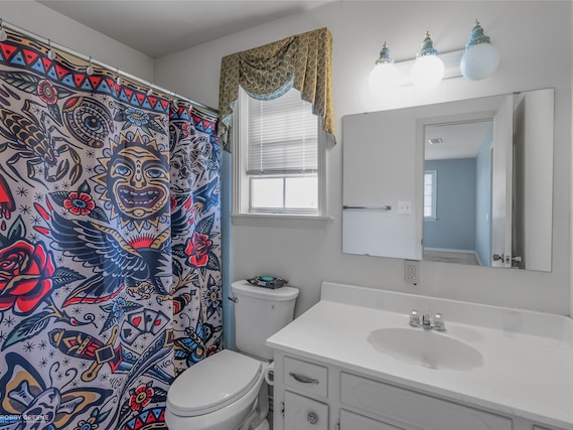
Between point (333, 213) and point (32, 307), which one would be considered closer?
point (32, 307)

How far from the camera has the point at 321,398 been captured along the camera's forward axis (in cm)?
102

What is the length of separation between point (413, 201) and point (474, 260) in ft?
1.24

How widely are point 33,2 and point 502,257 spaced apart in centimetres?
274

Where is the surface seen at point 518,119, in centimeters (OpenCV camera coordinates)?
(99, -41, 115)

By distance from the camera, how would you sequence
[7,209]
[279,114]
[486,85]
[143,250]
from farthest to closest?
[279,114] > [143,250] > [486,85] > [7,209]

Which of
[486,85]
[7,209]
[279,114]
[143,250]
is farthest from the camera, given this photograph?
[279,114]

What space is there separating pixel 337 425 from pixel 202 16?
85.8 inches

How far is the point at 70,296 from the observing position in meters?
1.20

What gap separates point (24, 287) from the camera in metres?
1.06

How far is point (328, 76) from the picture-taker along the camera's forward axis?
151 cm

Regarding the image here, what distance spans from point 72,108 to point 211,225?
35.3 inches

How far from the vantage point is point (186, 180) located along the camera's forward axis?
1635 millimetres

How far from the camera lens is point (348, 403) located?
0.97 m

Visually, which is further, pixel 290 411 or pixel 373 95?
pixel 373 95

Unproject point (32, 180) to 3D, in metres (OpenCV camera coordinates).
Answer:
(-0.94, -0.13, 1.09)

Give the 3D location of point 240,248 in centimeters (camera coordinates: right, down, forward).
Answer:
(-30, 22, 188)

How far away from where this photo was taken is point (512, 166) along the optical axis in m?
1.16

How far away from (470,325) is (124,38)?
2.69 m

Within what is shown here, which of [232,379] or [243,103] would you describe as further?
[243,103]

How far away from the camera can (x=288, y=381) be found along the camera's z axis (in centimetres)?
109

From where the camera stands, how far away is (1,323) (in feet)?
3.34

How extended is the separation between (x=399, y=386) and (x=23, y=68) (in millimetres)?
1702
